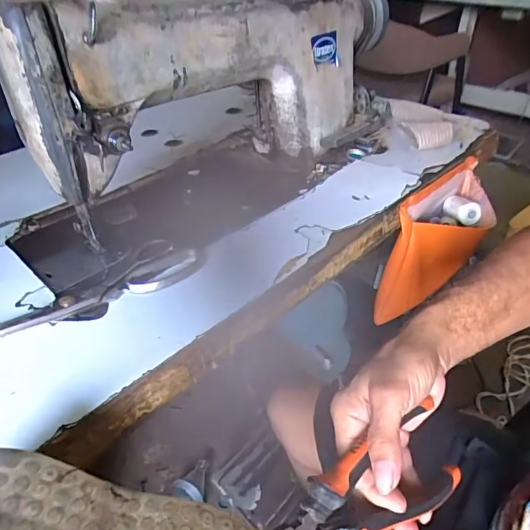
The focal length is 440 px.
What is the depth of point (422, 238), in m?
0.591
